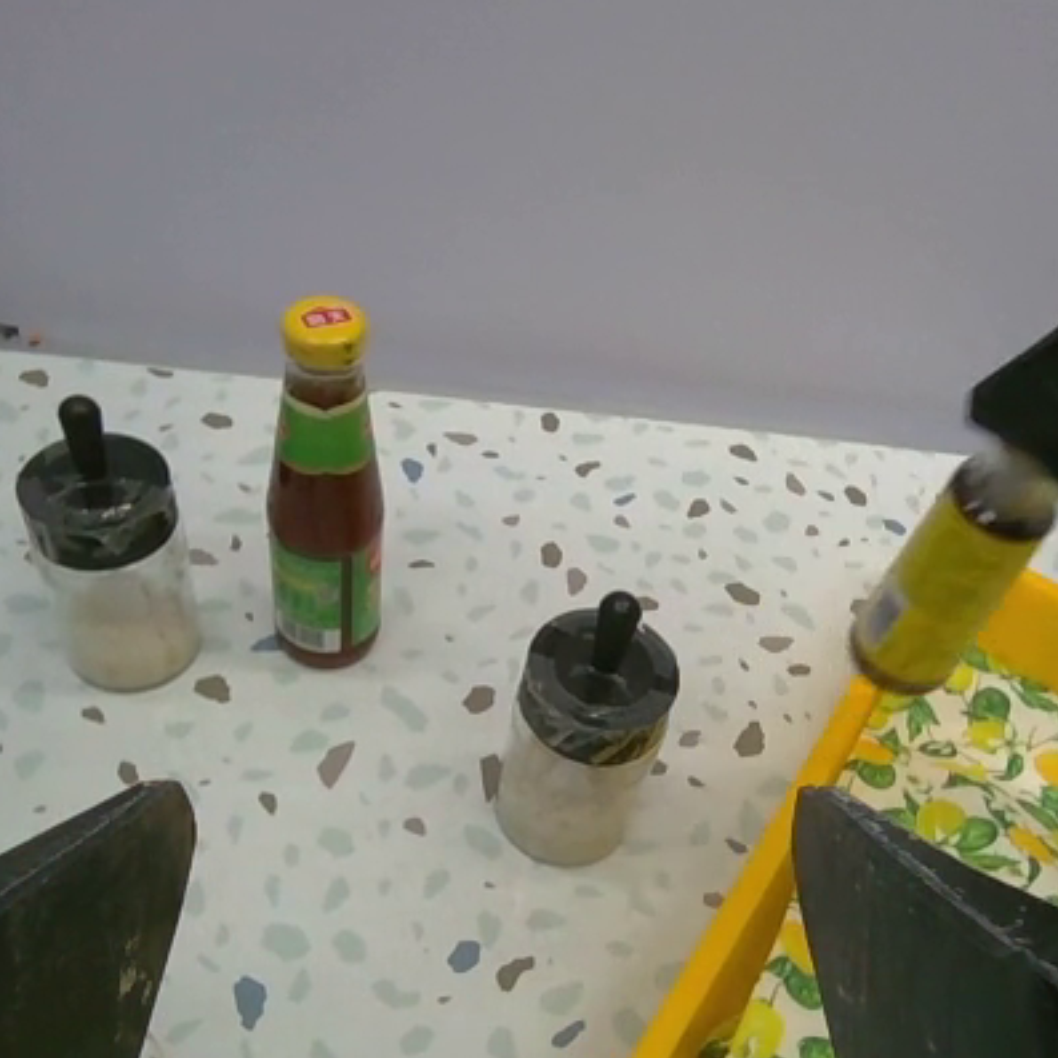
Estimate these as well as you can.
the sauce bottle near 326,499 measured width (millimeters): 46
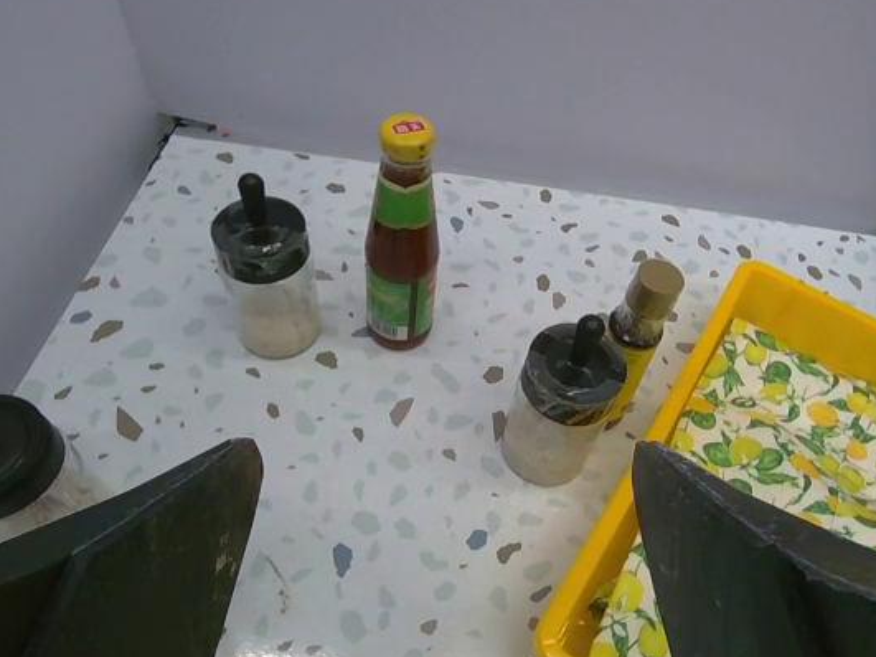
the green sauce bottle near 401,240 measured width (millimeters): 46
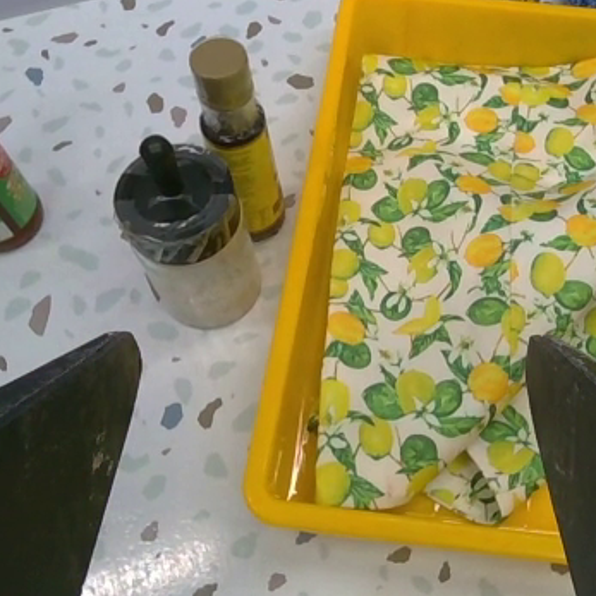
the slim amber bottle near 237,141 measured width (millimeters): 33
